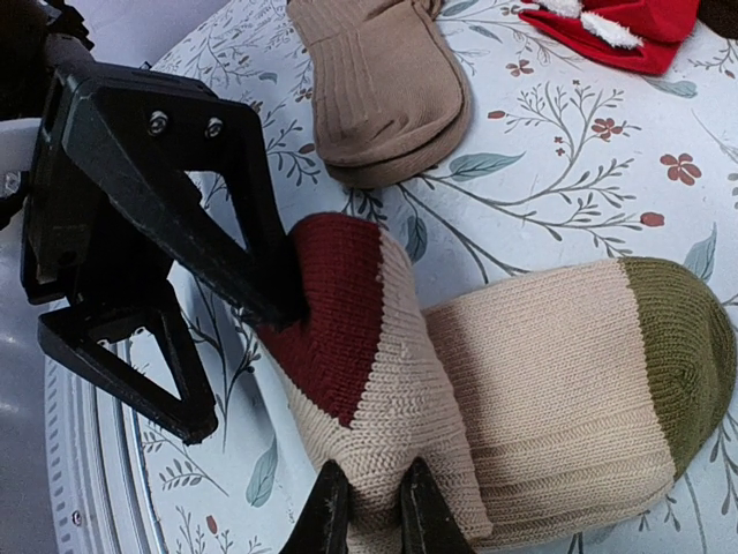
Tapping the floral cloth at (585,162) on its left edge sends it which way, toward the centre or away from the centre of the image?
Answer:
Away from the centre.
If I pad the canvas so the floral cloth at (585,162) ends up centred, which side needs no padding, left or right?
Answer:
Left.
